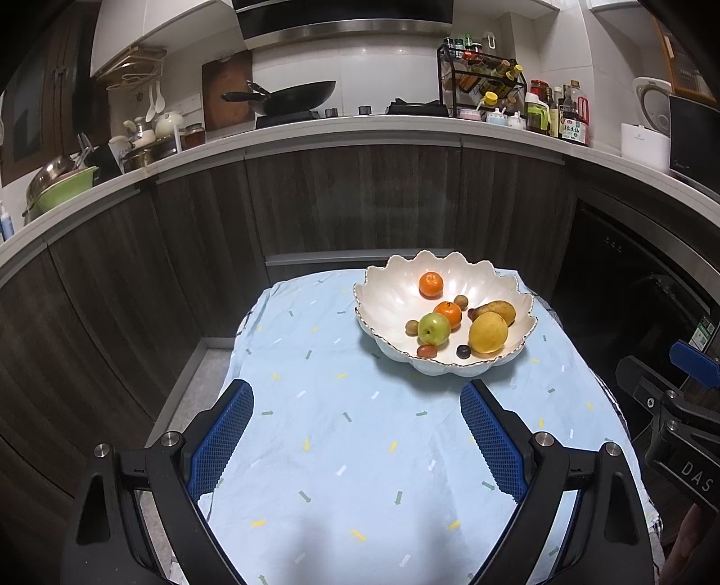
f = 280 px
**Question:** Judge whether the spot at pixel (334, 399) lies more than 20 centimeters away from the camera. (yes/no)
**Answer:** yes

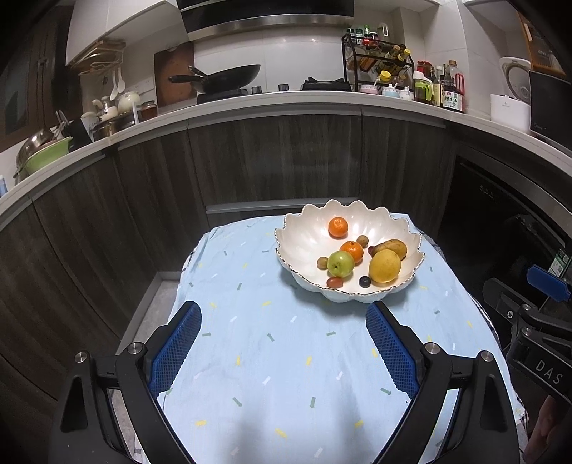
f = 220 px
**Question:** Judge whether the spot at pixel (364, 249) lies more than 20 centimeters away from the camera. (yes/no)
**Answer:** yes

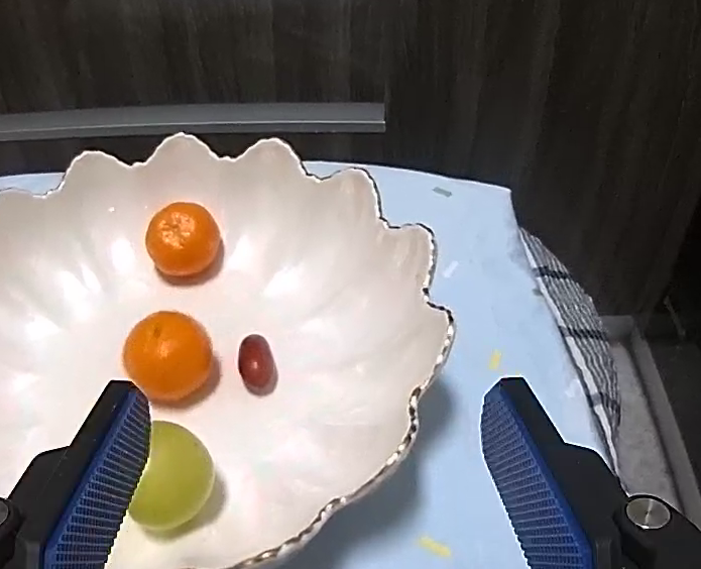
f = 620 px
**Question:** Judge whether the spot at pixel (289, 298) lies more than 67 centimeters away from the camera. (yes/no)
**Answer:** no

